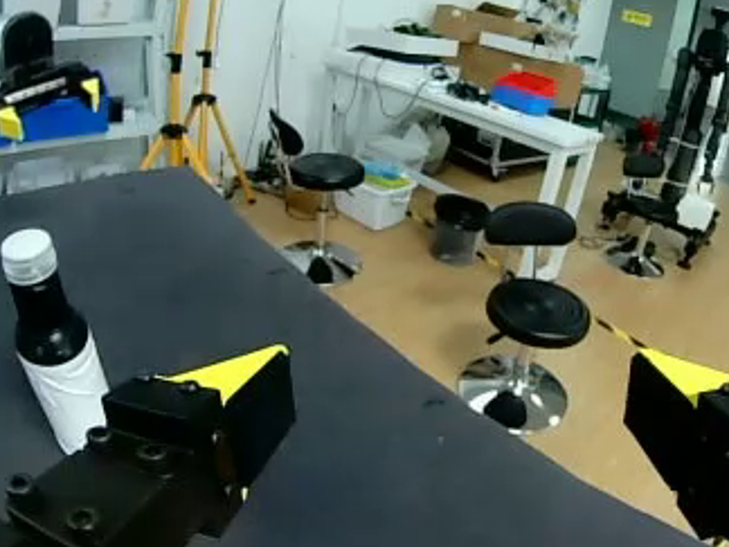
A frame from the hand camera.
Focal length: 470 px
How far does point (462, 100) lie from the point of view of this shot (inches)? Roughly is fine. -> 80 inches
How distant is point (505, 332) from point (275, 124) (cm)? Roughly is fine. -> 108 centimeters
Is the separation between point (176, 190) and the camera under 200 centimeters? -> Yes
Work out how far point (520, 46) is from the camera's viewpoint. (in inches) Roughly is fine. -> 110 inches
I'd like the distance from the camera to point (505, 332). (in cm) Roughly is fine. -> 128 centimeters
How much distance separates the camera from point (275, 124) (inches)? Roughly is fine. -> 66 inches
